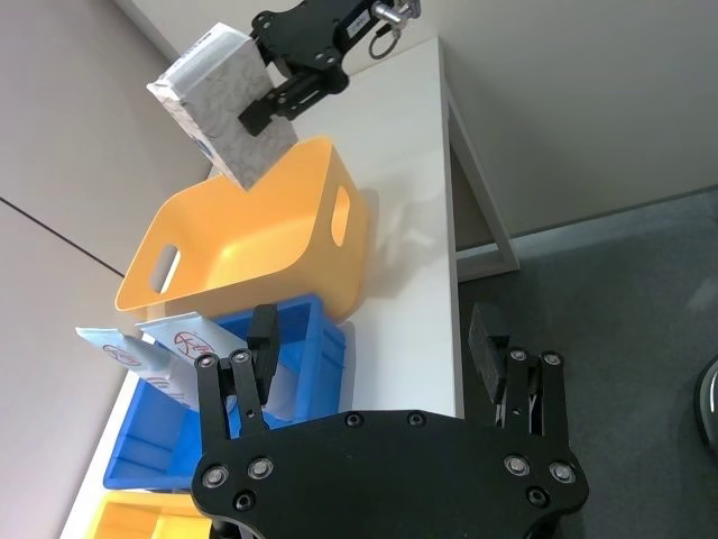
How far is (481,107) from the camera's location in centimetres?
80.9

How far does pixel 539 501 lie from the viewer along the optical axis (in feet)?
0.331

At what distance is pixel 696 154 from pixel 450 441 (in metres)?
1.001

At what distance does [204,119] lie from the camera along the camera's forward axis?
0.946 feet

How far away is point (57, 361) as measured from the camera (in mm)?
616

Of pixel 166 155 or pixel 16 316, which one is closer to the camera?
pixel 16 316

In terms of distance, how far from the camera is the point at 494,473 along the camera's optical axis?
0.346 feet

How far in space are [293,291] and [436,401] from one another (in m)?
0.168

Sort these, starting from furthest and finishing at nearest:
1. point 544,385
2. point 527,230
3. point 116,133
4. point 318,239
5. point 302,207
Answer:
1. point 527,230
2. point 116,133
3. point 302,207
4. point 318,239
5. point 544,385

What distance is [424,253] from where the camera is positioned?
1.604 ft

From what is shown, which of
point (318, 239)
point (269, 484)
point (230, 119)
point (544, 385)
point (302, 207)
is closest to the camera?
point (269, 484)

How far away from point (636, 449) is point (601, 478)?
0.083m

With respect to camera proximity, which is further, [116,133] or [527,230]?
[527,230]

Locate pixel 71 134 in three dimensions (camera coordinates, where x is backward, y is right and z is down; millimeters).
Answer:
(-685, -450, -214)

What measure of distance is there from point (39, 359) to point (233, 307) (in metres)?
0.345

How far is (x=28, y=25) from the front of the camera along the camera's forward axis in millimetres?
633

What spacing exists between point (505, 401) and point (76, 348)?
695 mm

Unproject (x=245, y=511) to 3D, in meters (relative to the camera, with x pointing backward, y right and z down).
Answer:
(-0.099, -0.026, 0.055)

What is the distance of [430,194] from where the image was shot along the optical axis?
1.760 feet

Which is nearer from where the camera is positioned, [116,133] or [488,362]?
[488,362]

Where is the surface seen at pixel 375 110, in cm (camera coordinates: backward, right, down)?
(-71.0, 2.7, -25.8)

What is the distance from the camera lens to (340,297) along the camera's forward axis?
470 mm

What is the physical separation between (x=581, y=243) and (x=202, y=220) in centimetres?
92.9
